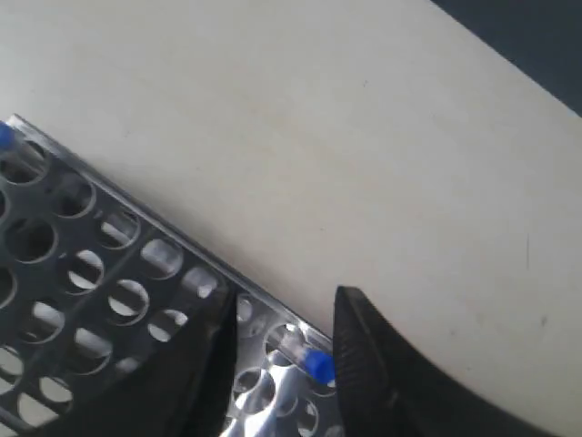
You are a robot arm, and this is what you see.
(1) How far must the end effector move forward until its tips are level with the blue cap at [318, 363]?
Solution: 5.6 cm
(2) how much left or right till im lined up with the blue cap at [318, 363]
Solution: 1.4 cm right
